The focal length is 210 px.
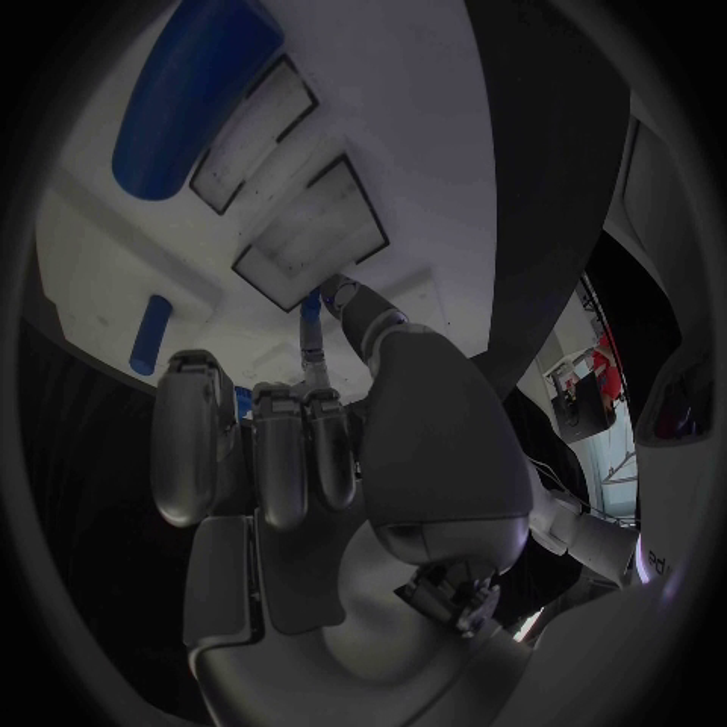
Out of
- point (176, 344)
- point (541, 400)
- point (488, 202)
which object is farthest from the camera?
point (541, 400)

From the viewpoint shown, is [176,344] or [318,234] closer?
[318,234]

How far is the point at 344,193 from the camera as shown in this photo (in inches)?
2.63

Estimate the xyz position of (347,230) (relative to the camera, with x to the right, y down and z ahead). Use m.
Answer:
(-0.005, -0.045, 0.081)

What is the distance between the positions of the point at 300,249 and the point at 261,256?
19 mm

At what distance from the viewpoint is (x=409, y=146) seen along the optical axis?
0.07 m

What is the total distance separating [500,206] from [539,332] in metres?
0.23

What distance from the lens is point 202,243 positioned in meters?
0.08

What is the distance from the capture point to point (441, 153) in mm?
70

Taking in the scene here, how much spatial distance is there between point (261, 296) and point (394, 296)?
0.300 ft

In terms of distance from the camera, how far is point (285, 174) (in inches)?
2.78

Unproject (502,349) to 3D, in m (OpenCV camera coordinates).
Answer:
(0.200, -0.015, 0.243)

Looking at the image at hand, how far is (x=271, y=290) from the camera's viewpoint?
3.84 inches

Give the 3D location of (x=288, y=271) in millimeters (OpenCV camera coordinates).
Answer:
(-35, -36, 93)

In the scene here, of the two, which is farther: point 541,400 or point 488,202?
point 541,400

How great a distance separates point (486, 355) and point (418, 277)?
18.4 centimetres

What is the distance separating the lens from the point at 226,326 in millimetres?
139

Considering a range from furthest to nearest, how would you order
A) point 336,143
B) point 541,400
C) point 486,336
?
point 541,400
point 486,336
point 336,143

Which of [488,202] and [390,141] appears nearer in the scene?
[390,141]

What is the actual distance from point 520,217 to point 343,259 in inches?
4.58

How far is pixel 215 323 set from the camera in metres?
0.13

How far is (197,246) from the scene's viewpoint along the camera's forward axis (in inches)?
3.32

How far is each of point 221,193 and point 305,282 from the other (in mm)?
54
